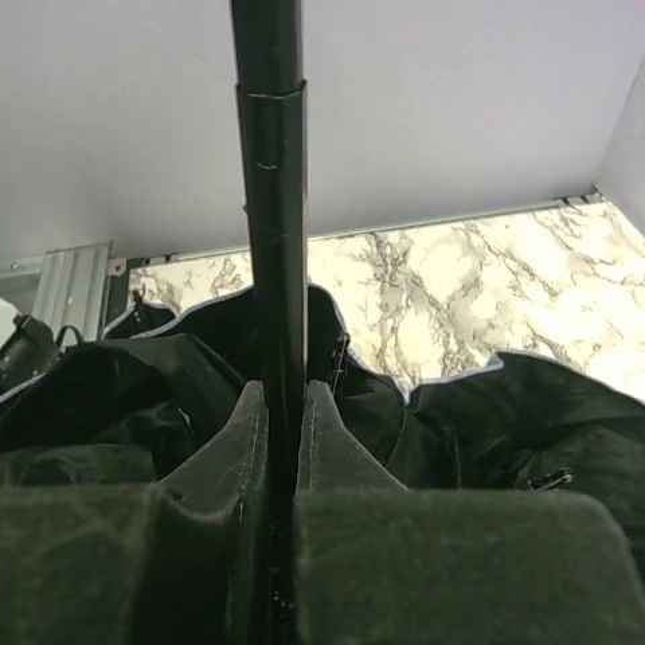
1. Using only one horizontal arrow key, which one, left or right, walks a crosshair from the shaft at (272,202) onto the canopy at (83,390)?
Left
2. A tray lid slides in from the camera's right side. Which is hidden first: the shaft at (272,202) or the canopy at (83,390)?
The shaft
3. If a flash went off at the camera, which object would its light reach last, the canopy at (83,390) or the shaft at (272,202)?
The canopy
4. Would an on-camera flash light the shaft at (272,202) more strongly than the canopy at (83,390)?
Yes
